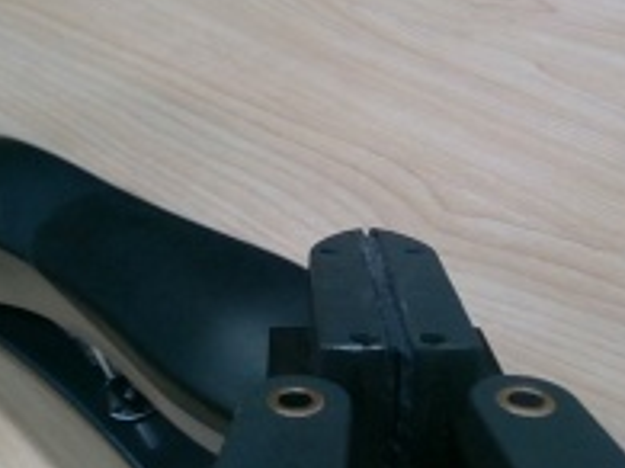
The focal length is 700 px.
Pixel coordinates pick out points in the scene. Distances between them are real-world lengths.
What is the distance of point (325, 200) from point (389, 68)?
0.322 ft

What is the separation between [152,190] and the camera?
30.7cm

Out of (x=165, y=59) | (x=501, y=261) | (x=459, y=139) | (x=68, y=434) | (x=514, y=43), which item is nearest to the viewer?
(x=68, y=434)

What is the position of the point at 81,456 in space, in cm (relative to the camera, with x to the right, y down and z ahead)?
(-7.4, 7.1, 22.0)

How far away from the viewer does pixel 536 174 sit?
0.287m

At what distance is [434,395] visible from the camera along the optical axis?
67 millimetres

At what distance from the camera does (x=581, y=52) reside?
344mm

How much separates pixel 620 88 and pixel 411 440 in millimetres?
297

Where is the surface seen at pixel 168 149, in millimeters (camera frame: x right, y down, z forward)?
(-67, -40, 326)

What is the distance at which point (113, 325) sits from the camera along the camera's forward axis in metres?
0.143

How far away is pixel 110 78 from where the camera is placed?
0.374 m

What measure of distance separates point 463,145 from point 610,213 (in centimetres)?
6.8

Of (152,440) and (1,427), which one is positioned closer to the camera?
(152,440)

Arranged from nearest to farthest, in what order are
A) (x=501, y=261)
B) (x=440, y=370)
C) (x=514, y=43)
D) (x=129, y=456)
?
(x=440, y=370) → (x=129, y=456) → (x=501, y=261) → (x=514, y=43)

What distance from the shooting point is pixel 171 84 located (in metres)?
0.363

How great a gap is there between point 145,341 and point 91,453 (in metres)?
0.104

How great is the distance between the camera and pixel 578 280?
0.248 metres

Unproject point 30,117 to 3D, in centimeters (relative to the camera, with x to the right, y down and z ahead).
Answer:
(-14.5, -6.0, 35.6)

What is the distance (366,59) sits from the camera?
36.0 centimetres

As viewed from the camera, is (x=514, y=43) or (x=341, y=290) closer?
(x=341, y=290)

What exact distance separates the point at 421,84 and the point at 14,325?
21.2 cm

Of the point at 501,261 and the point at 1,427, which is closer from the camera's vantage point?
the point at 1,427

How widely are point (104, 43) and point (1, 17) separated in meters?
0.087
